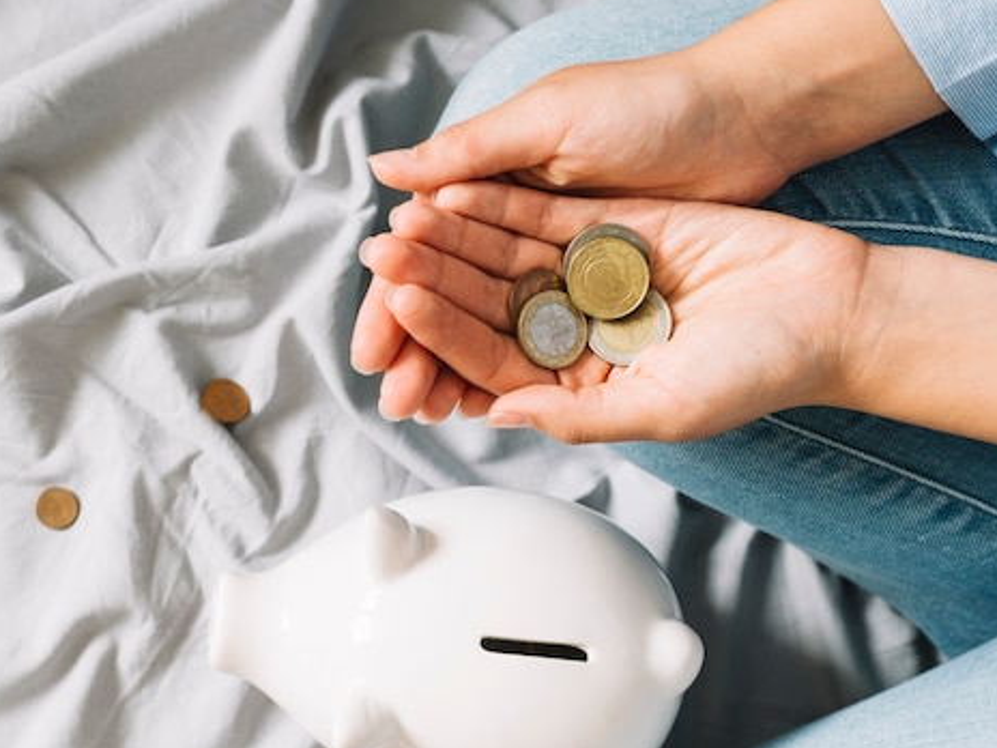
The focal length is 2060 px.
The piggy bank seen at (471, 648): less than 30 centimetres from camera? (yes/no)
No.
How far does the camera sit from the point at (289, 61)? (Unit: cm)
87.6 centimetres.
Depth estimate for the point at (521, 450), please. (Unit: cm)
89.8 centimetres.
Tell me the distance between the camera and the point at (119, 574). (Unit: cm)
83.9 centimetres.
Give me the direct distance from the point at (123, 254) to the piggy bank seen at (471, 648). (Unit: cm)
29.1 centimetres.
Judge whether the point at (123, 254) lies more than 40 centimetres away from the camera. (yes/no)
Yes.
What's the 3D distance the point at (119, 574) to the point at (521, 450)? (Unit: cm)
17.9 centimetres.
